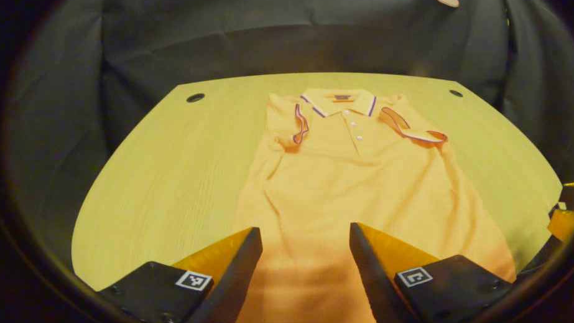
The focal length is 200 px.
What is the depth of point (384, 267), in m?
0.078
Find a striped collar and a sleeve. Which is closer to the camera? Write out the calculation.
Striped collar: pixel (321, 96), depth ≈ 46.6 cm
Sleeve: pixel (285, 123), depth ≈ 37.4 cm
Compare the depths: 37.4 < 46.6
Closer: sleeve
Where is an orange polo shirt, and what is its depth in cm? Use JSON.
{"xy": [354, 163], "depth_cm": 29.1}
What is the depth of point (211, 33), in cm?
57.8
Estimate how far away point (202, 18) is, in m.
0.534
